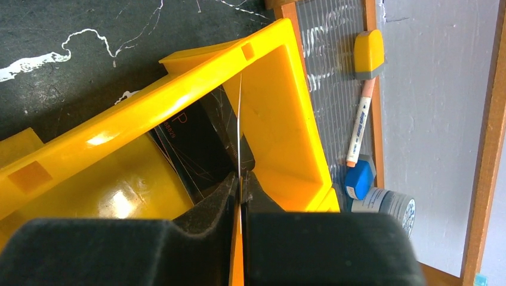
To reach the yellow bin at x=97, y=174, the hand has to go left.
